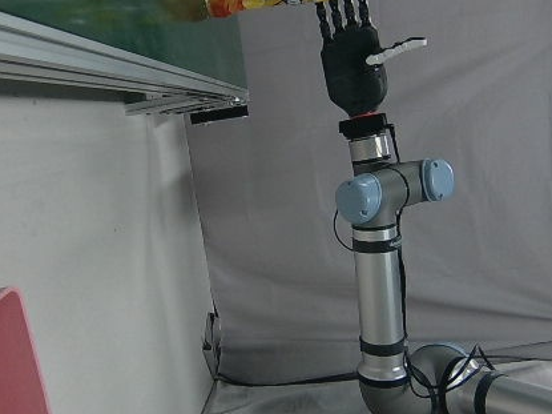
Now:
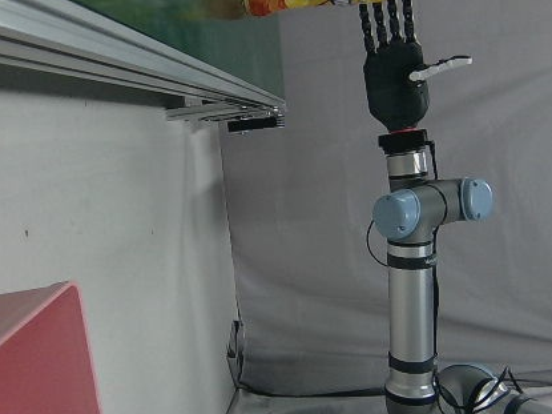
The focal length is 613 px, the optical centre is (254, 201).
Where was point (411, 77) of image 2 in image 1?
[368, 62]
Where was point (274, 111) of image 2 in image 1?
[236, 101]
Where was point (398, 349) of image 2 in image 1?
[368, 333]
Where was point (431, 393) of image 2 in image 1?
[403, 374]
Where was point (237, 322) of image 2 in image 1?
[212, 314]
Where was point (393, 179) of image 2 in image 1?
[356, 164]
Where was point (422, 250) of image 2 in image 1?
[386, 233]
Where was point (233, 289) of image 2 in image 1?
[207, 281]
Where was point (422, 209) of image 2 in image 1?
[383, 193]
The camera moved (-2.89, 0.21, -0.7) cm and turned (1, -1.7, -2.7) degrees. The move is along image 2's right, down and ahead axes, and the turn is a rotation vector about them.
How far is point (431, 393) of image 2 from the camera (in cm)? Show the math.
Same point in image 1: (403, 374)
Lens distortion: small
Corrected for the turn = (403, 374) rotated by (-1, 1.7, 2.7) degrees = (415, 394)
Parallax in x = 415 - 431 = -16 px
Pixels from centre = 415 - 254 = 161 px
Depth = (focal length * move right - pixels from centre * move ahead) / parallax = (613 * (-2.89) - 161 * (-0.7)) / (-16) = (-1771.57 - (-112.7)) / (-16) = -1658.87 / (-16) = 103.7 cm
